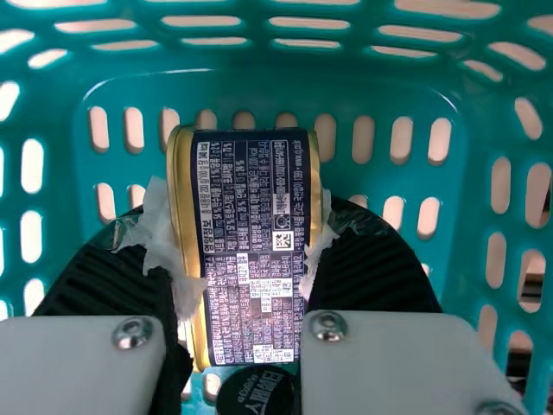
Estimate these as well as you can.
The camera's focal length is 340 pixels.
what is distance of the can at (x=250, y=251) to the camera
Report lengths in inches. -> It's 4.3 inches away.
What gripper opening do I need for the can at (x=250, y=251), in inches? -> Approximately 1.7 inches.
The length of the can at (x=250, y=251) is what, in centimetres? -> Around 8.2 centimetres, longest side.
